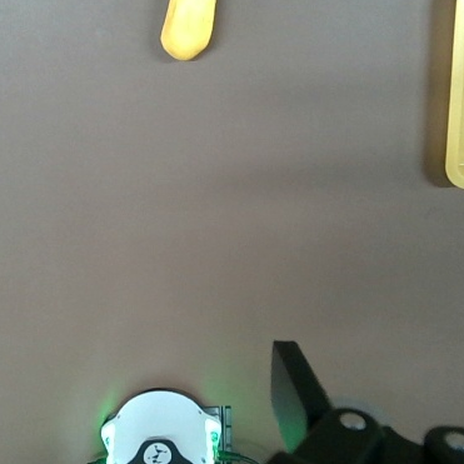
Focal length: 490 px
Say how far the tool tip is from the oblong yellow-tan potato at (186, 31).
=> 44.0 cm.
